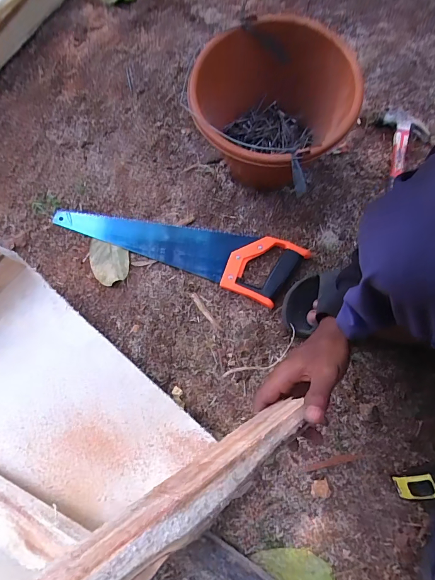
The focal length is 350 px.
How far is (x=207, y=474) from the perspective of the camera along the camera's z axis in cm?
28.2

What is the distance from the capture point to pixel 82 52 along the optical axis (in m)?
0.74

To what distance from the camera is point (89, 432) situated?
534 millimetres

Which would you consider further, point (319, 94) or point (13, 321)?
point (319, 94)

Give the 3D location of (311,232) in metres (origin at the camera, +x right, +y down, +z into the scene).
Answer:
(0.172, -0.104, 0.641)

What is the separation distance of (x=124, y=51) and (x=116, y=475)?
830mm

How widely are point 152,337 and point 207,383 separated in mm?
122

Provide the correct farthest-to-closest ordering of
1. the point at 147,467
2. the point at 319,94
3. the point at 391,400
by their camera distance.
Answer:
1. the point at 319,94
2. the point at 391,400
3. the point at 147,467

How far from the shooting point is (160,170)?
0.68 meters

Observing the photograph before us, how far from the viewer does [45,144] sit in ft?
2.29

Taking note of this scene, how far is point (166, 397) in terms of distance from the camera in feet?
1.78

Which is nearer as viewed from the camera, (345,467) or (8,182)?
(345,467)

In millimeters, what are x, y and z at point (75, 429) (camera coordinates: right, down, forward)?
(-217, 213, 536)

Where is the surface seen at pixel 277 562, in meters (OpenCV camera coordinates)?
(0.091, 0.415, 0.535)

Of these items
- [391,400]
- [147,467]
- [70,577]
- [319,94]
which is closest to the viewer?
[70,577]

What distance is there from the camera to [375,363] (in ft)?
1.94

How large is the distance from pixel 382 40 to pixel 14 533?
41.89 inches

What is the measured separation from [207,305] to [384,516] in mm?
433

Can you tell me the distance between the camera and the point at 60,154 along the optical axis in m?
0.70

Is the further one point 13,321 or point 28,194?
point 28,194

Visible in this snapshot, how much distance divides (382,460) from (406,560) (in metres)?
0.14

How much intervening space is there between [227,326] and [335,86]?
49.7cm

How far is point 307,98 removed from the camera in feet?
2.17
